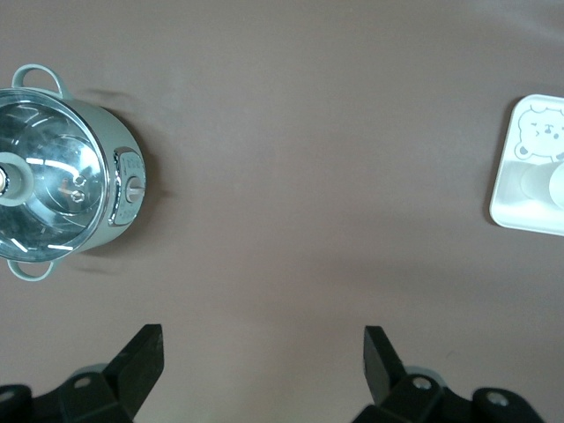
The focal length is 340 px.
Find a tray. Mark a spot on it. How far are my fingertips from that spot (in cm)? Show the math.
Where the fingertips would meet: pixel (263, 344), depth ~ 16.4 cm
Tray: pixel (520, 189), depth ~ 57.9 cm
Ahead = object depth - fingertip depth = 57.9 - 16.4 = 41.5 cm
Right of the fingertips ~ 41.3 cm
Down from the fingertips ~ -10.7 cm
Straight-line distance = sqrt(ahead**2 + right**2 + down**2) = sqrt(41.5**2 + 41.3**2 + (-10.7)**2) = 59.5 cm
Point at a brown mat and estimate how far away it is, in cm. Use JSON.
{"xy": [265, 353], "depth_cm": 64.0}
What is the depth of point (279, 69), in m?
0.567
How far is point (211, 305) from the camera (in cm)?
63.1
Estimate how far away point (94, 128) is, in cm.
47.1
